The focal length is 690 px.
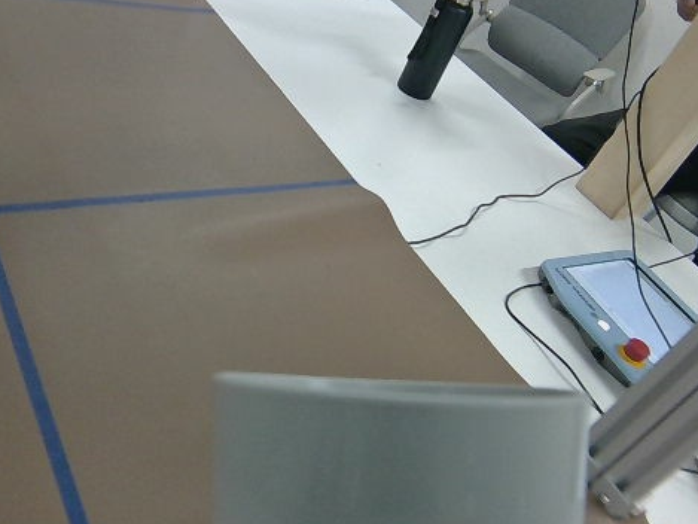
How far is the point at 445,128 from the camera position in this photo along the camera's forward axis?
1.238 meters

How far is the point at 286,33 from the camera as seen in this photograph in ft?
4.254

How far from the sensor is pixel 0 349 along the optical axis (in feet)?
1.530

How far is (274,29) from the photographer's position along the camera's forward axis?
50.71 inches

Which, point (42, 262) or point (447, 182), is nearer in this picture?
point (42, 262)

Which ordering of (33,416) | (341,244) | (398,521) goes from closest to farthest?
1. (398,521)
2. (33,416)
3. (341,244)

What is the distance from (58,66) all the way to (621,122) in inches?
34.95

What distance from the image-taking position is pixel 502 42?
255.3 centimetres

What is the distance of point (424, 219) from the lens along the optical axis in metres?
0.991

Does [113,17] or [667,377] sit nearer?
[667,377]

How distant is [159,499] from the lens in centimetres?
43.4

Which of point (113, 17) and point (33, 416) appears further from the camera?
point (113, 17)

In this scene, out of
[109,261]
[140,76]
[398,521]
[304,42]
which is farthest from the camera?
[304,42]

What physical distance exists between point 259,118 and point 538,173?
0.615 metres

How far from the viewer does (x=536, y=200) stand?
3.806ft

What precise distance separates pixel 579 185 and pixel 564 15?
144.9 centimetres

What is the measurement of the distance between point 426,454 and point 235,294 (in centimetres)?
47.3

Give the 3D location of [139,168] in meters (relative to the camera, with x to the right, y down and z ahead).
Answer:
(-0.205, -0.091, 0.662)

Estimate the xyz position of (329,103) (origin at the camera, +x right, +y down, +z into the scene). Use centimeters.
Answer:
(-3.3, -26.7, 114.7)

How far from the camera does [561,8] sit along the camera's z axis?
2.442 metres

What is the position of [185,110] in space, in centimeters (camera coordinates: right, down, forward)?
(-18.6, -17.2, 76.9)

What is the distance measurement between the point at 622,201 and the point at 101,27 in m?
0.874

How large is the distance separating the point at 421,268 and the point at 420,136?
51.9 cm
